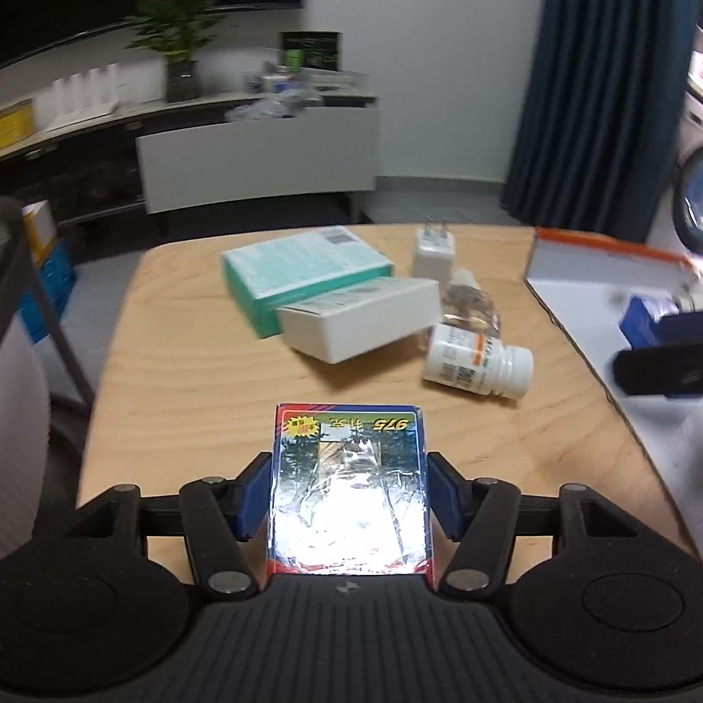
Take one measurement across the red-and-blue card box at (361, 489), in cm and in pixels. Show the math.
Actual size ≈ 5.1 cm
Edges: (271, 488), (427, 491)
Size in the image = √((427 − 271)² + (491 − 488)²) = 156 px
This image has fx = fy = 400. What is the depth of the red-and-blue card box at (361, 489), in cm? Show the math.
Distance from the camera = focal length × actual size ÷ size in the image = 400 × 5.1 ÷ 156 = 13.1 cm
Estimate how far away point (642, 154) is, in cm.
83.7
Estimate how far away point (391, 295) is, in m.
0.205
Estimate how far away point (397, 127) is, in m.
1.349
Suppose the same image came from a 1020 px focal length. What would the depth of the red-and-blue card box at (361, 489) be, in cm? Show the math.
Distance from the camera = focal length × actual size ÷ size in the image = 1020 × 5.1 ÷ 156 = 33.3 cm
